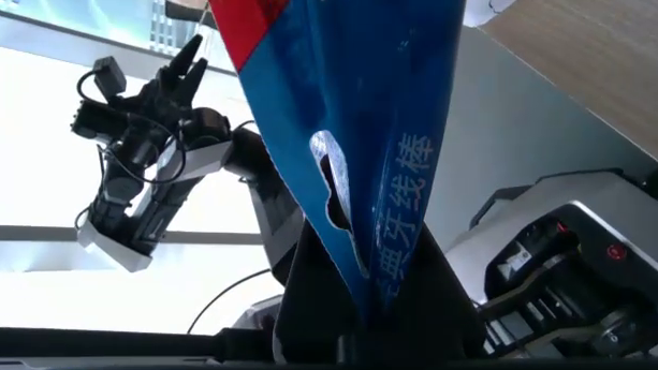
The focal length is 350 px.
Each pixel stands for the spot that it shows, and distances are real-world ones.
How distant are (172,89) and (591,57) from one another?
1.634 feet

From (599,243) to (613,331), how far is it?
0.731 feet

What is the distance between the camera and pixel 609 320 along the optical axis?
92.1 cm

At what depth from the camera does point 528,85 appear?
1135 millimetres

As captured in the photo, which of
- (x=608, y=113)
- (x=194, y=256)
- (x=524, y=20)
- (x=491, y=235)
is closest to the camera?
(x=608, y=113)

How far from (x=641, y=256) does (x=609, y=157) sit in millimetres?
254

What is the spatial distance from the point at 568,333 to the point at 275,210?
884 mm

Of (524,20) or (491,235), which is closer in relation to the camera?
(524,20)

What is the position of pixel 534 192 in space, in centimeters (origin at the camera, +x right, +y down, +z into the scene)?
(63.4, 2.3, 109.5)

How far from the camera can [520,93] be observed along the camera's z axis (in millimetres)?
1157

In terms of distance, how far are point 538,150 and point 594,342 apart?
0.55m

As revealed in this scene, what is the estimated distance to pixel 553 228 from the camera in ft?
3.37

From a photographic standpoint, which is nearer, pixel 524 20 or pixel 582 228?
pixel 524 20

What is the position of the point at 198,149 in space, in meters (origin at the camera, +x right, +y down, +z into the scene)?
(-0.205, -0.056, 0.547)

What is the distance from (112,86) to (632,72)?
1.931 ft

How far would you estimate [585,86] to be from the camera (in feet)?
1.09

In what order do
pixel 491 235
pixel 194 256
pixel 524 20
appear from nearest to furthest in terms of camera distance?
1. pixel 524 20
2. pixel 491 235
3. pixel 194 256

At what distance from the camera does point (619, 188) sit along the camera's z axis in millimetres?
913

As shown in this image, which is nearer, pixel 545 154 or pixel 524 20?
pixel 524 20

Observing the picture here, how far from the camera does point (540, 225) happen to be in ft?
3.46

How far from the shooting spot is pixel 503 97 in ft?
3.96

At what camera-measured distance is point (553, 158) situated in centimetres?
105.2

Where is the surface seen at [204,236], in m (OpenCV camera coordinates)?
(-0.628, 0.261, 1.764)
